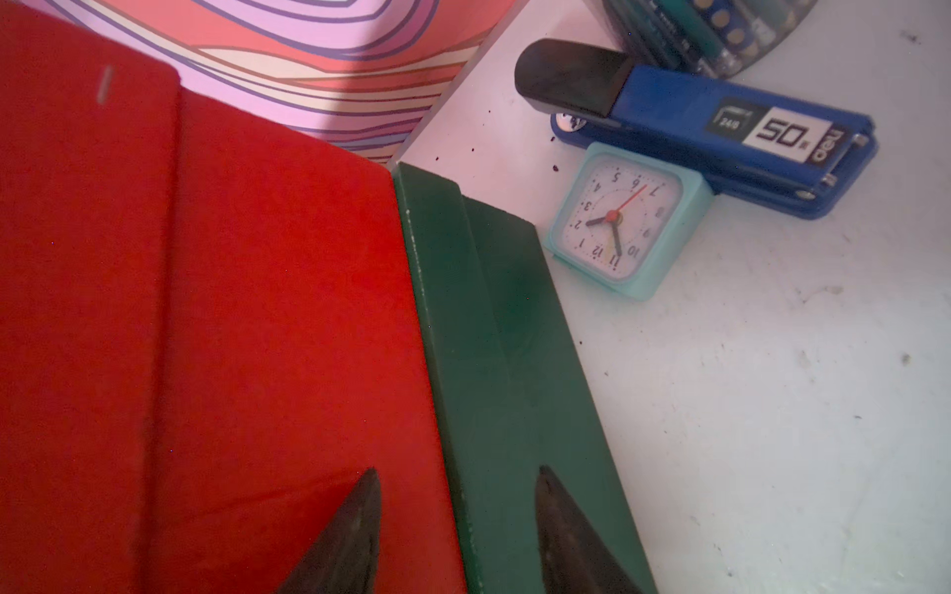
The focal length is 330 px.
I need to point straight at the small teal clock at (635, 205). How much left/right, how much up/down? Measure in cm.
Move 8.5 centimeters right and 5.3 centimeters up.
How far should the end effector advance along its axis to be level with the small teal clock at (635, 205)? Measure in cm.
Roughly 10.4 centimeters ahead of the tips.
